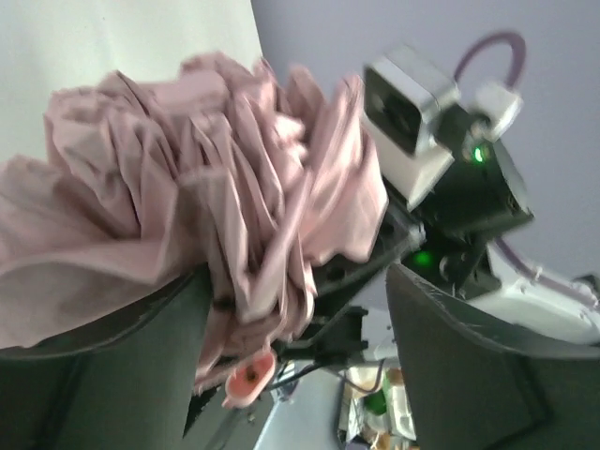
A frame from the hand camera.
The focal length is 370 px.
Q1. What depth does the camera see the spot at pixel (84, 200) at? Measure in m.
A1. roughly 0.114 meters

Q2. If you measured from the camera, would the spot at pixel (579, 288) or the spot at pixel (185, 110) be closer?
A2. the spot at pixel (185, 110)

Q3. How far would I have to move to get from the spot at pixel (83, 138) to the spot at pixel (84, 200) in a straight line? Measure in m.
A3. roughly 0.021 meters

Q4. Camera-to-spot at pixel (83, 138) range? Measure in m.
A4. roughly 0.103 meters

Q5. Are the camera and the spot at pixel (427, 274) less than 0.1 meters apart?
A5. no

